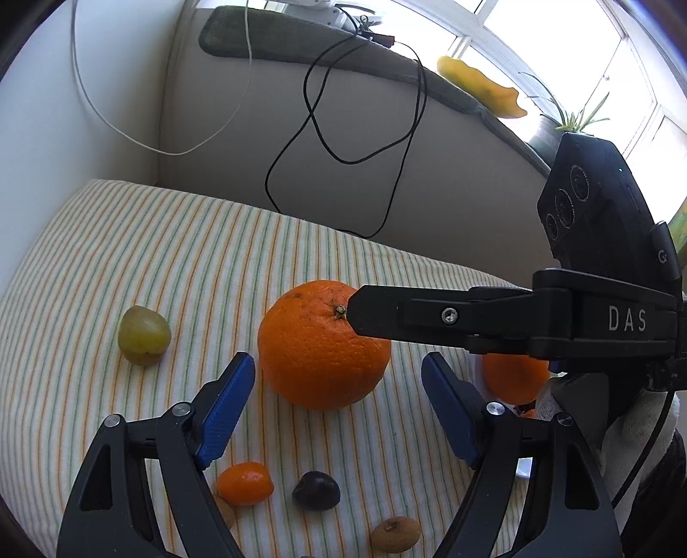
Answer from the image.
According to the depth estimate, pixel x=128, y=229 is 16.0 cm from the camera.
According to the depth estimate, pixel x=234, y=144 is 33.5 cm from the camera.
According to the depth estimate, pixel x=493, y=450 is 5.3 cm from the camera.
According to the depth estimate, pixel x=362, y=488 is 12.3 cm from the camera.
